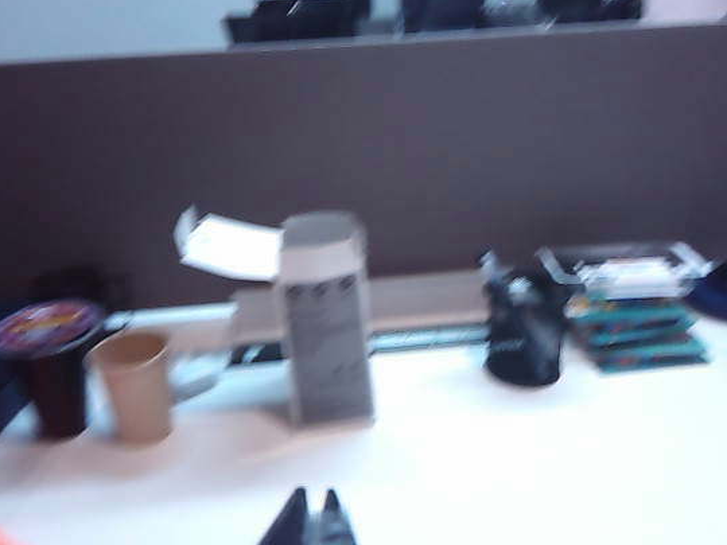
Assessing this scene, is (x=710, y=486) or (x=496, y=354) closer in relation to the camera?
(x=710, y=486)

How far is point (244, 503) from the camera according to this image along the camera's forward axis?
1.691ft

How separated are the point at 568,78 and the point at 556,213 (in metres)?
0.172

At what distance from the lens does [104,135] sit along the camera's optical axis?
0.735m

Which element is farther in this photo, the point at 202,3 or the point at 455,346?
the point at 202,3

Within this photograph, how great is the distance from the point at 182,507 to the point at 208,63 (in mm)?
480

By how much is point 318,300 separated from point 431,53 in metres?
0.355

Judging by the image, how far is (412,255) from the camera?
82.2 cm

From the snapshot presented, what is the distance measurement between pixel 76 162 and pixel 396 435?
50.2cm

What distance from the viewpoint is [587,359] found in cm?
68.8

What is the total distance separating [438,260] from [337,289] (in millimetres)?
311

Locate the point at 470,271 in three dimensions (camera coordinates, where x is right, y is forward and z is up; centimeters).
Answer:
(14.7, 83.3, 0.2)

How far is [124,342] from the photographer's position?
607mm

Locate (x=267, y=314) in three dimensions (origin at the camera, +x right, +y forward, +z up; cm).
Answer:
(-12.5, 79.3, -5.4)

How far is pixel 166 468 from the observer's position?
22.14 inches

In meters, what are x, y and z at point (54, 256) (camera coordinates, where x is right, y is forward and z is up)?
(-0.394, 0.791, 0.021)

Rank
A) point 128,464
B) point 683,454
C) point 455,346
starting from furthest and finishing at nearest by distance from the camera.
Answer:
point 455,346, point 128,464, point 683,454

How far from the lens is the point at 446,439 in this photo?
576 mm

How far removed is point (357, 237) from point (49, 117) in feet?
1.357

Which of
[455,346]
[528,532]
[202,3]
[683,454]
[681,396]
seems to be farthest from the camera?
[202,3]

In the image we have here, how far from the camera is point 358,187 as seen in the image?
780mm

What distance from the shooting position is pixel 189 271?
0.811 meters

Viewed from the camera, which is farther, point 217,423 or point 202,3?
point 202,3
